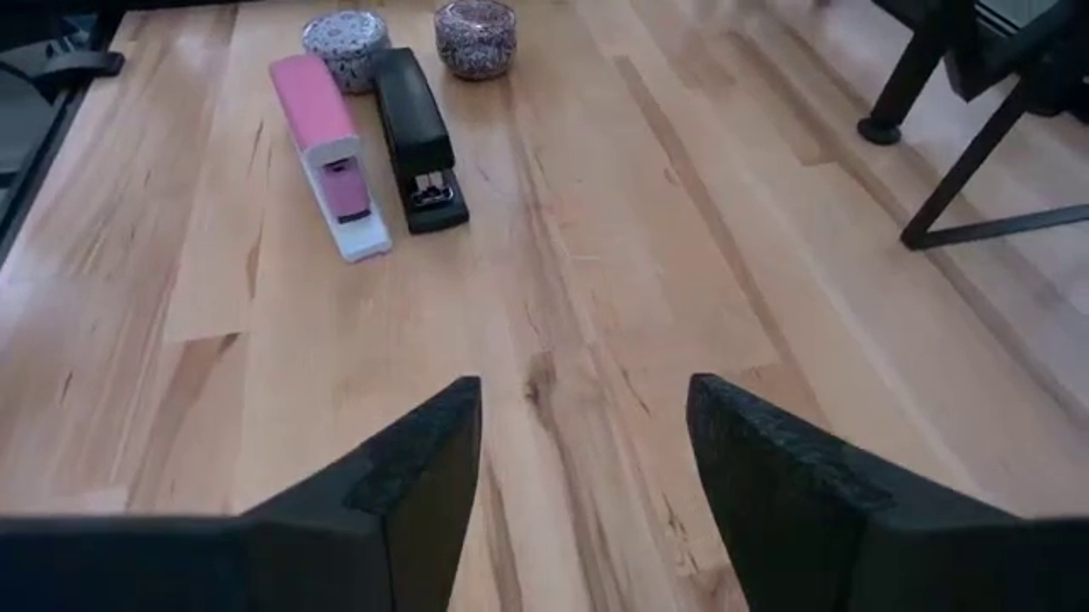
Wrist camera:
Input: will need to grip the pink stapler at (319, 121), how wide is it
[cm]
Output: 2.8
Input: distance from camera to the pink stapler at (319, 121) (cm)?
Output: 27.3
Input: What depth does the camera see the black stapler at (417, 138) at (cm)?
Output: 29.1
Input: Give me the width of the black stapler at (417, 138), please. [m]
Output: 0.031
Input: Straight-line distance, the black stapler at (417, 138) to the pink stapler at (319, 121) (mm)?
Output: 49
